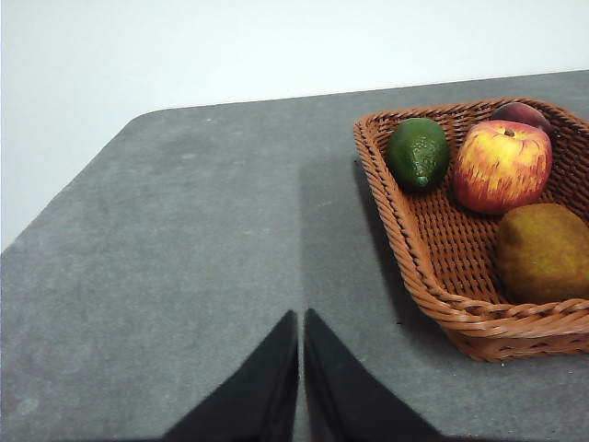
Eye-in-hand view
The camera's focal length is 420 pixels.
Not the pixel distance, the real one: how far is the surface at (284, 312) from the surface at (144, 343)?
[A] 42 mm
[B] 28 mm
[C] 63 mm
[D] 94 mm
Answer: D
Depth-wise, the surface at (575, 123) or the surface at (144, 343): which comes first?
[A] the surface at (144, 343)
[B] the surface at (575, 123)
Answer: A
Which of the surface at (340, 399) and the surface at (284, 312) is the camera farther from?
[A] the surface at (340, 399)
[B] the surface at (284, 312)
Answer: B
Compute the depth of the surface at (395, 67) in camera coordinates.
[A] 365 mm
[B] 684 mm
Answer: B
